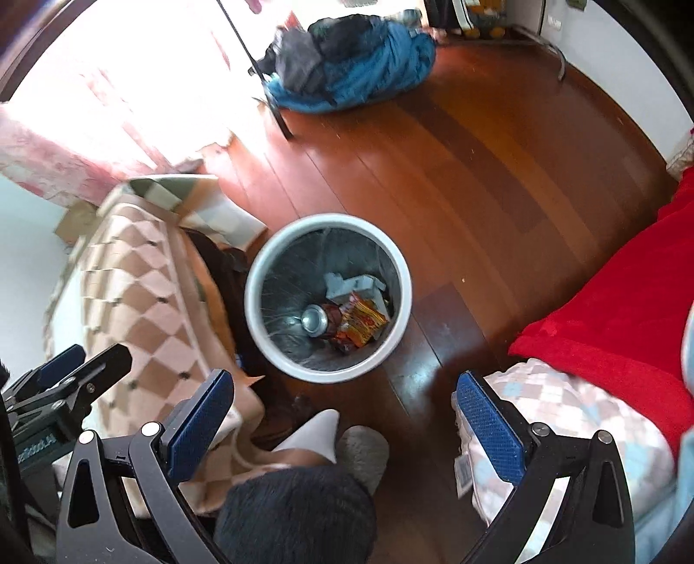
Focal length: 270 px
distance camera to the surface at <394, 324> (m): 0.36
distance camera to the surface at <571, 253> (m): 0.54
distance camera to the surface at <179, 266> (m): 0.41
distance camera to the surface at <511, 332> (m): 0.55
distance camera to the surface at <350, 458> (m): 0.50
